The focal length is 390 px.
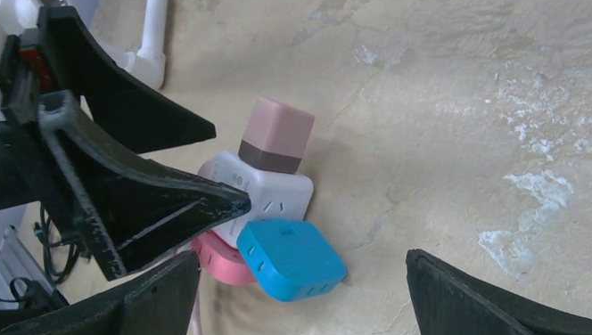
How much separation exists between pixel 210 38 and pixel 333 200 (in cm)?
26.4

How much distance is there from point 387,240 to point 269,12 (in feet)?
0.85

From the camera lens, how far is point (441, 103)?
0.25m

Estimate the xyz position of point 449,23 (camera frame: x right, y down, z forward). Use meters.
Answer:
(0.105, -0.098, 0.262)

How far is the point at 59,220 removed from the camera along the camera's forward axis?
0.634ft

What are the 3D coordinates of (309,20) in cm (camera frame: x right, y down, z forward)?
(1.3, -13.1, 35.0)

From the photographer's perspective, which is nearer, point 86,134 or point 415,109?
point 86,134

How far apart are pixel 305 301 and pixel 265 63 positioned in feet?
0.73

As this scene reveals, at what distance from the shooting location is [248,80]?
15.12 inches

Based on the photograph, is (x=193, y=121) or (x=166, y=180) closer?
(x=166, y=180)

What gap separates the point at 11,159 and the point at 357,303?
0.689 ft

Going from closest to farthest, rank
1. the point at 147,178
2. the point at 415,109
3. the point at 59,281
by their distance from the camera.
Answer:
the point at 147,178 → the point at 415,109 → the point at 59,281

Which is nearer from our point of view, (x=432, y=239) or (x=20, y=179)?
(x=20, y=179)

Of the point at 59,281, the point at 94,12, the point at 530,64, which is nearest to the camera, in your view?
the point at 530,64

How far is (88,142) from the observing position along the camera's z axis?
15.3 cm

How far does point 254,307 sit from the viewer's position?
1.014 ft

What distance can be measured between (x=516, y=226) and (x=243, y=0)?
35.2 centimetres

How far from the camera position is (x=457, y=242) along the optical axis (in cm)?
22.3

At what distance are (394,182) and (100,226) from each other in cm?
17.6

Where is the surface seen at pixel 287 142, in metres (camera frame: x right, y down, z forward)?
(-0.006, -0.016, 0.263)

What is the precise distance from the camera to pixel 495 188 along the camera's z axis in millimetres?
218

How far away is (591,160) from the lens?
0.19m

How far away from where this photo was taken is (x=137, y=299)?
92 millimetres
